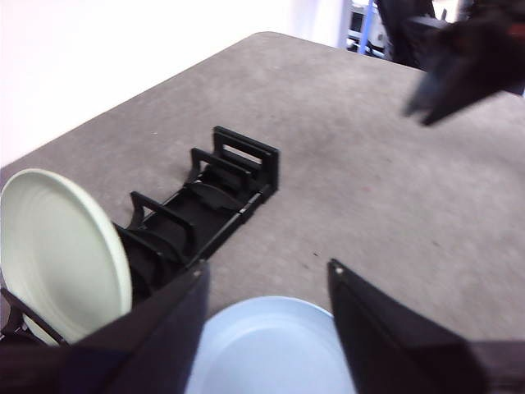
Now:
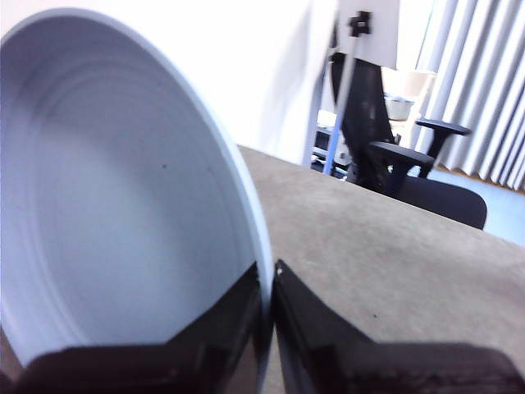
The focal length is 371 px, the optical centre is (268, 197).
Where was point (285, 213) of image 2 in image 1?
[318, 90]
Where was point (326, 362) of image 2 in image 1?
on the gripper
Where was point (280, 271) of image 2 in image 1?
on the gripper
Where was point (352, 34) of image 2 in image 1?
out of view
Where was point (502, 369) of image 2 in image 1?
on the gripper
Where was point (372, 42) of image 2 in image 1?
out of view
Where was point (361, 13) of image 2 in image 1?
out of view
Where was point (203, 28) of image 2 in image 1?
out of view
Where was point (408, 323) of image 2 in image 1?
[417, 165]
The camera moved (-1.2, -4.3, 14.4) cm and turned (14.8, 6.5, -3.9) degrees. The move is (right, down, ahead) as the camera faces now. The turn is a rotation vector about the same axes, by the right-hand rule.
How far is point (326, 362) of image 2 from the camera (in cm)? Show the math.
In image 1: it moves with the camera, so can't triangulate
Depth by eye: about 6.2 cm
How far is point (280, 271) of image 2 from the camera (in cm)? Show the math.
In image 1: it moves with the camera, so can't triangulate
Depth by eye: about 11.9 cm
